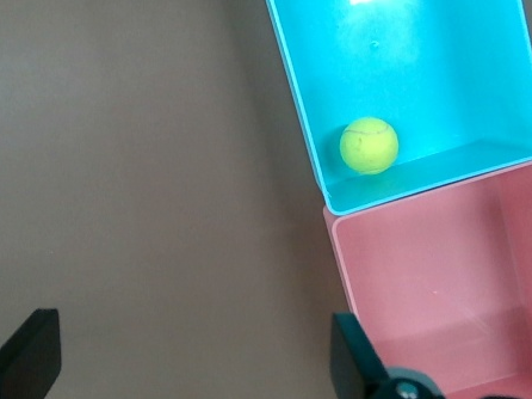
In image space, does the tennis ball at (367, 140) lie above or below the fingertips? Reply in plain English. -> The tennis ball at (367, 140) appears above the fingertips in the image.
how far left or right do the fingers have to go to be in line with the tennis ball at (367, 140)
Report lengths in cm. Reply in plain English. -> 16.9cm right to line up with the tennis ball at (367, 140).
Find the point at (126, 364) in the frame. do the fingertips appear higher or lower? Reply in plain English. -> In the frame, the fingertips appear higher than the point at (126, 364).
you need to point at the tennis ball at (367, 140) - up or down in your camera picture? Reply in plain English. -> Move the hand up.
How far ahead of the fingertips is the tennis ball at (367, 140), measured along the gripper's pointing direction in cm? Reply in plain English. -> Approx. 35.8cm.
